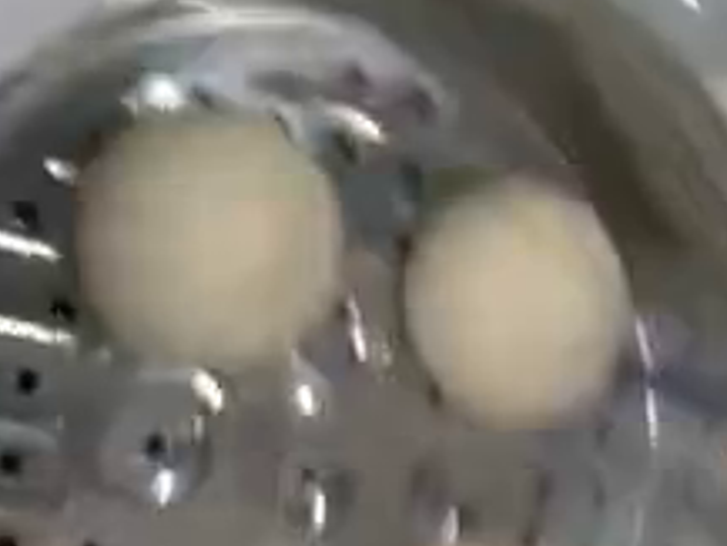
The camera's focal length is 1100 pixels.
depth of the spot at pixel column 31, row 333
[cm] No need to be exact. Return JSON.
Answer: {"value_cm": 30}
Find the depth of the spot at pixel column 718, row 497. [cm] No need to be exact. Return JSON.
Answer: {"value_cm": 37}
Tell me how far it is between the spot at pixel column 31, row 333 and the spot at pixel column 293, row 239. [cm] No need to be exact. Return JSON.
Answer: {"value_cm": 8}
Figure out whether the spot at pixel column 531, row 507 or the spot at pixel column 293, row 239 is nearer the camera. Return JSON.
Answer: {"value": "spot at pixel column 293, row 239"}
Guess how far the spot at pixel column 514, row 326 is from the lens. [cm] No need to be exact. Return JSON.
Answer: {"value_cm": 34}
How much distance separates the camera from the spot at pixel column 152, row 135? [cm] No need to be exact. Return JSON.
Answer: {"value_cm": 30}
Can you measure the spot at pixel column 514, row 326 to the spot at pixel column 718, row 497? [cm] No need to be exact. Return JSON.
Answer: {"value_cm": 10}
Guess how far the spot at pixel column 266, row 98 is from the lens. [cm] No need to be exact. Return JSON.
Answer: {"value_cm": 34}
